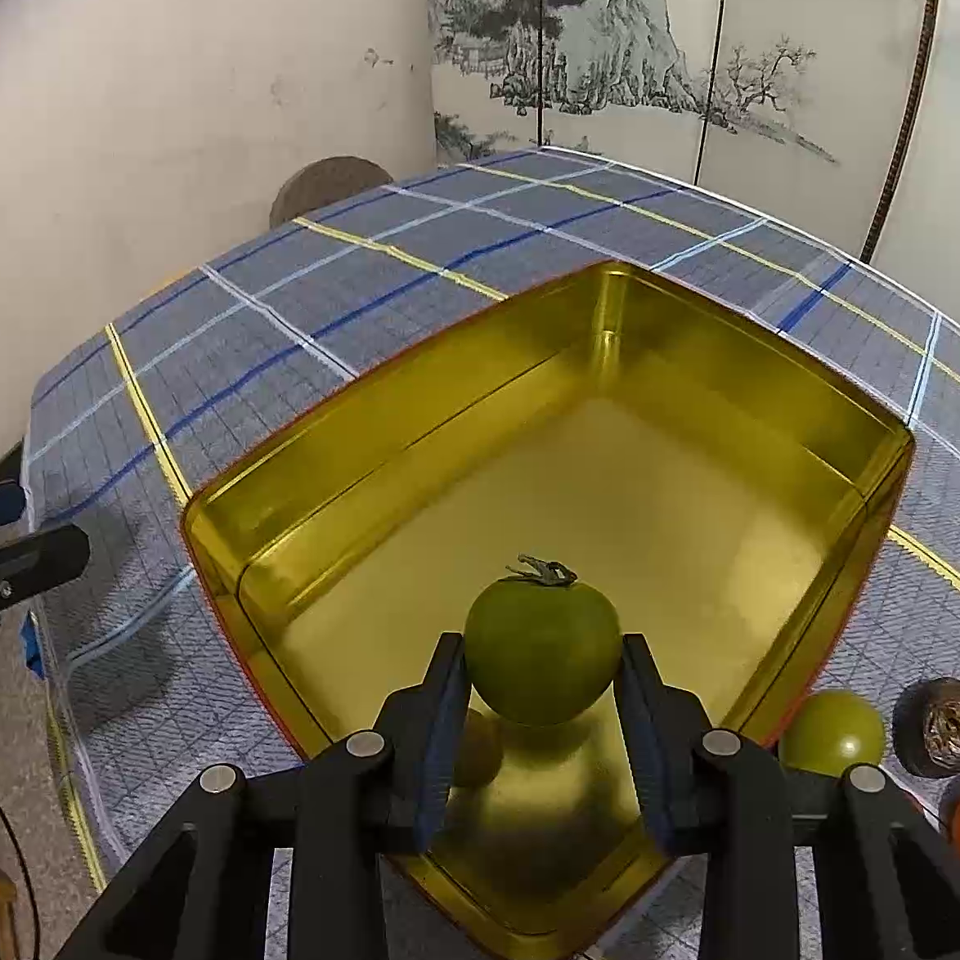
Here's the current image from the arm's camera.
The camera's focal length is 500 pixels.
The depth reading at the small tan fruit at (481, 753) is 140 millimeters.
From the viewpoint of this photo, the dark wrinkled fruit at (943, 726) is 125 millimeters away.
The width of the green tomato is 35 millimeters.
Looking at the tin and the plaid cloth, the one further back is the plaid cloth.
